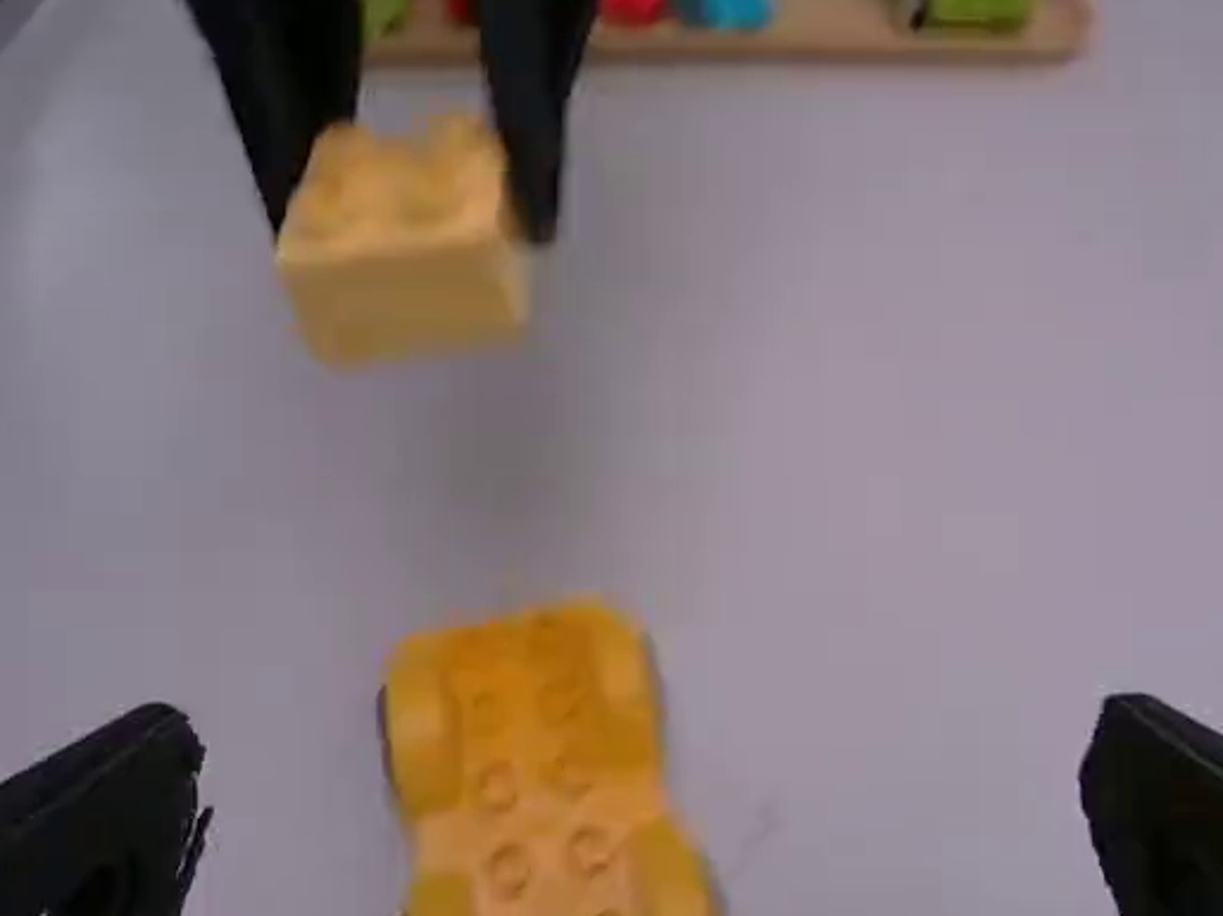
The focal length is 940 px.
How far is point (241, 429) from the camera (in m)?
0.273
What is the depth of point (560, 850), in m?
0.179
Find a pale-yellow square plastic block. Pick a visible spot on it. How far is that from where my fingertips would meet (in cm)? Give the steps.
Where the fingertips would meet: at (647, 752), depth ≈ 9.5 cm
Pale-yellow square plastic block: at (403, 258), depth ≈ 12.6 cm
Forward = object depth − fingertip depth = 12.6 − 9.5 = 3.1 cm
Right of the fingertips ≈ -3.3 cm
Down from the fingertips ≈ -5.5 cm
Total distance = √(forward² + right² + down²) = √(3.1² + (-3.3)² + (-5.5)²) = 7.1 cm
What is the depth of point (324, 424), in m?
0.275
